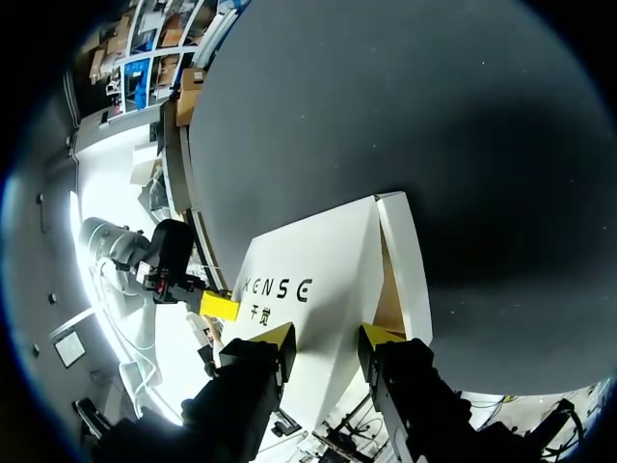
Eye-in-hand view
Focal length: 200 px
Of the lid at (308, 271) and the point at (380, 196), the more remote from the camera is the lid at (308, 271).
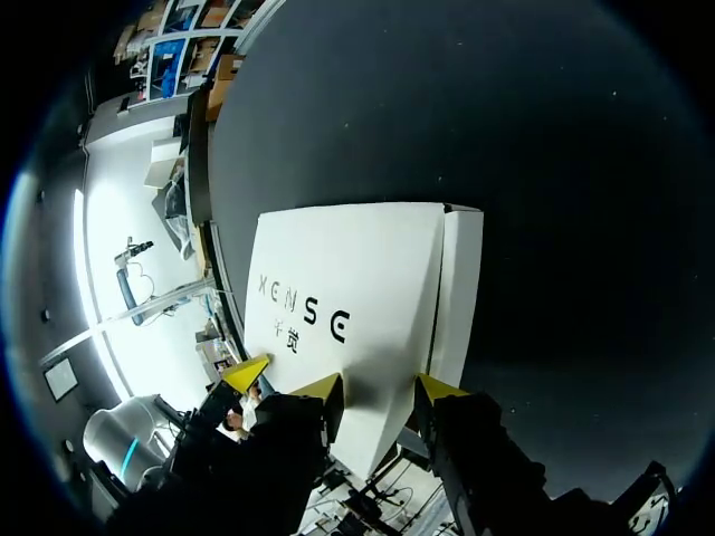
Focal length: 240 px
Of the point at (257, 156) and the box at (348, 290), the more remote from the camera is the point at (257, 156).
